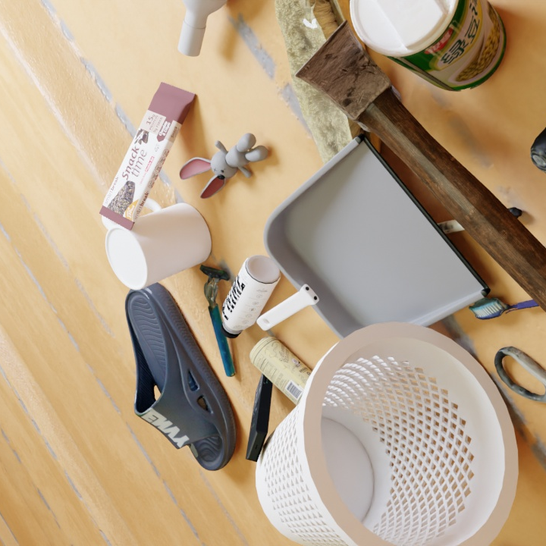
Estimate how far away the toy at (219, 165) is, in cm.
70.9
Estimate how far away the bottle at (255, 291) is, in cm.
75.8
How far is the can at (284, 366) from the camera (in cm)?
75.8
